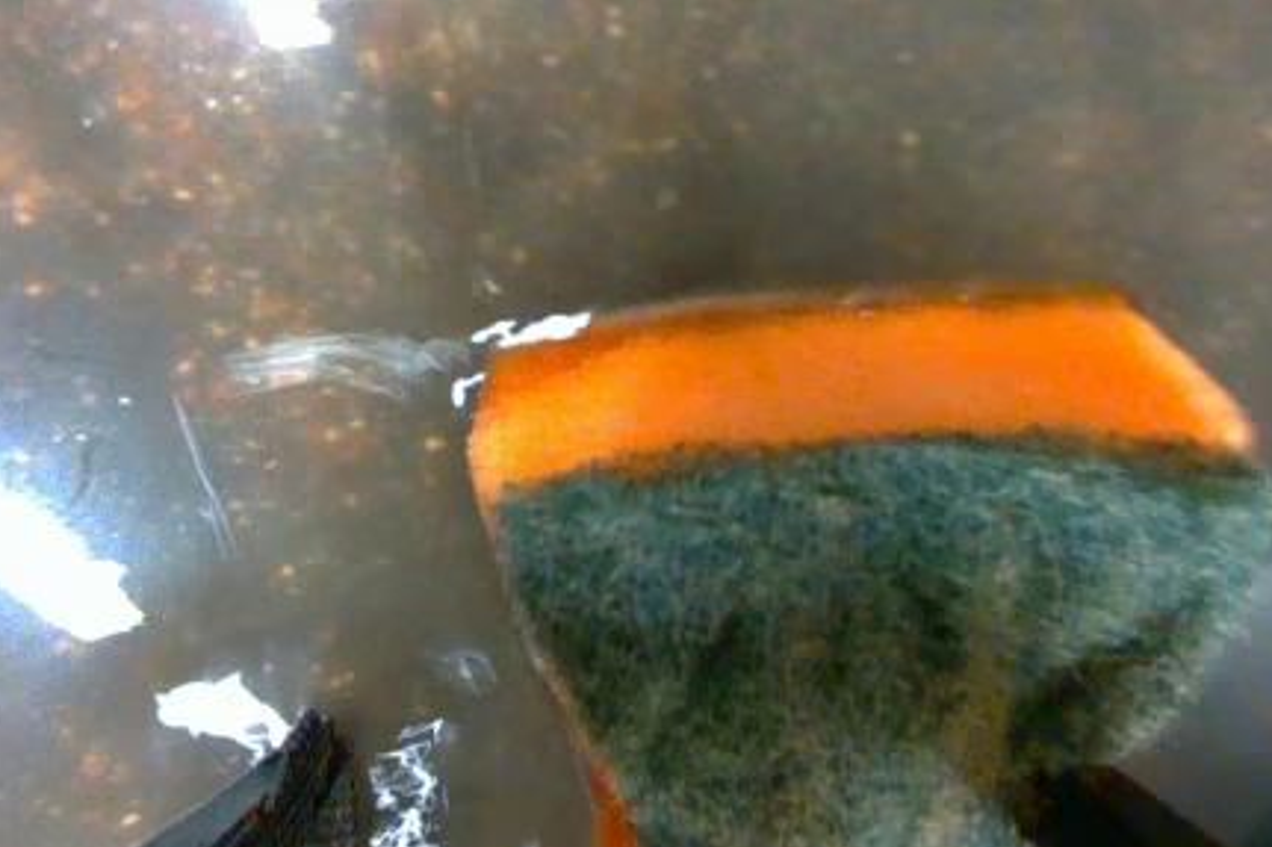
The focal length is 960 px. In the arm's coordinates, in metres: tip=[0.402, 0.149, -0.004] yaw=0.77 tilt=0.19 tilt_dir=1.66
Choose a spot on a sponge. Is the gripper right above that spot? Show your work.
Sponge: pixel (883, 520)
Spot straight below the gripper: (677, 775)
Offset right in the picture ~ 0.013 m
Offset up in the picture ~ 0.035 m
Picture right, in the arm's axes = (cos(yaw), sin(yaw)) = (cos(0.77), sin(0.77)) = (0.718, 0.696)
Picture up, in the arm's axes = (-sin(yaw), cos(yaw)) = (-0.696, 0.718)
Move = offset right * picture right + offset up * picture up = 0.013 * (0.718, 0.696) + 0.035 * (-0.696, 0.718) = (-0.015, 0.034) m
Target = tip + move = (0.402, 0.149) + (-0.015, 0.034) = (0.387, 0.183) m
Distance to move = sqrt((-0.015)**2 + 0.034**2) = 0.037 m
Lined up (within 0.02 m)? 0.037 >= 0.02, so no
